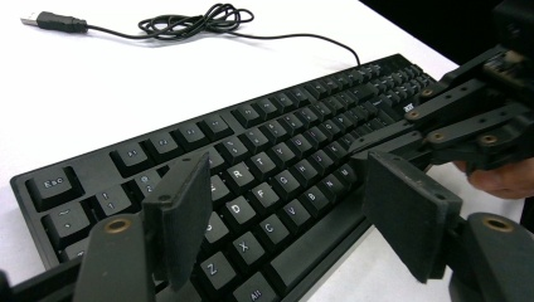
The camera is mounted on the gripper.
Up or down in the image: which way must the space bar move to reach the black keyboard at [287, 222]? Up
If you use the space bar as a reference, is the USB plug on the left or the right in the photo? Left
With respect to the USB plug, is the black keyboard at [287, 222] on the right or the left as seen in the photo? Right
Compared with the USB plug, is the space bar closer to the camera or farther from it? Closer
